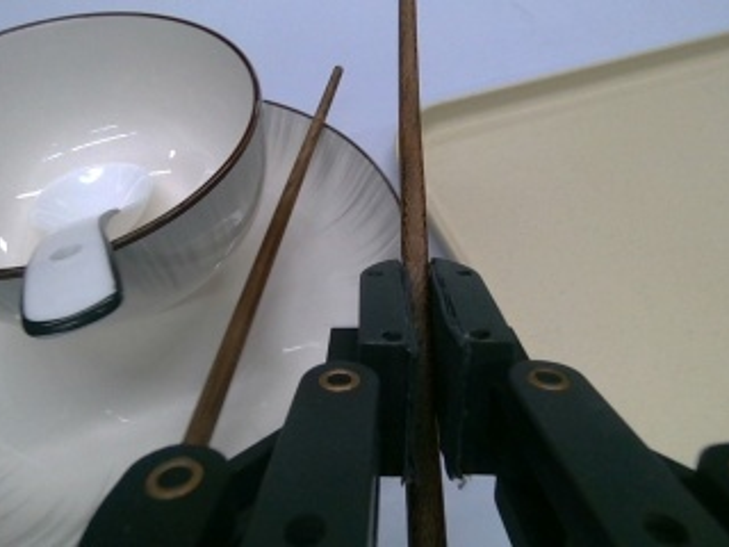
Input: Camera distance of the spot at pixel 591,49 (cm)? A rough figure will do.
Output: 29 cm
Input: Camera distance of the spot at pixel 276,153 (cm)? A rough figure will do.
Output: 21 cm
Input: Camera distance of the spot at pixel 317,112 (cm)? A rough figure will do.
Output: 24 cm
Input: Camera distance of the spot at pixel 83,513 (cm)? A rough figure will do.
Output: 14 cm
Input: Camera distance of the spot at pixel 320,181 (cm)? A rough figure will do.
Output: 21 cm
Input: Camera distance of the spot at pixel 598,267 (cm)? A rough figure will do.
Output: 20 cm
